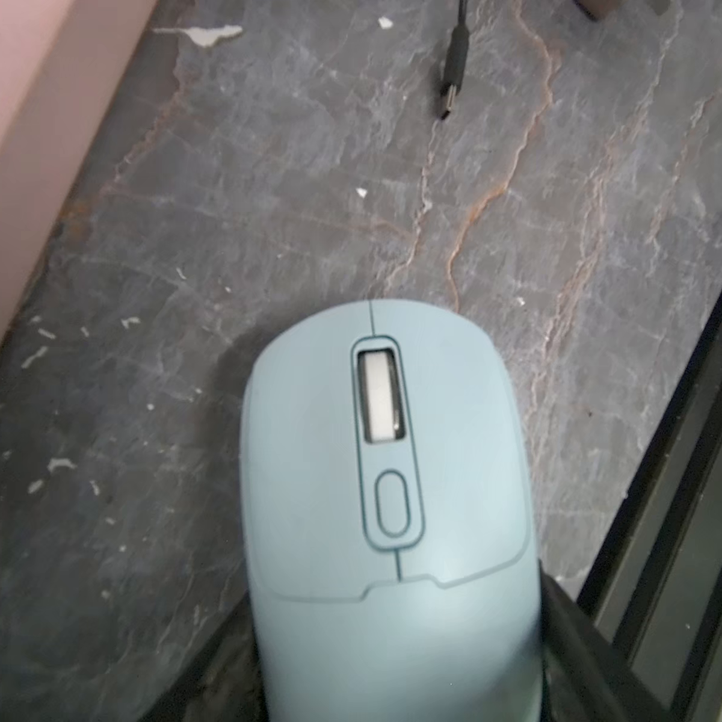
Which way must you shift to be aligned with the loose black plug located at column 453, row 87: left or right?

Right.

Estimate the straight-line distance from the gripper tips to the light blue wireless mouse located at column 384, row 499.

1.6 in.

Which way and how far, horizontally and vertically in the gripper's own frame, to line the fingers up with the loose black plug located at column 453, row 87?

Right by 0.7 in, up by 4.1 in.

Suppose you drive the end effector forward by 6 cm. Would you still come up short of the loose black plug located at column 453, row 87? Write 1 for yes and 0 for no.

1

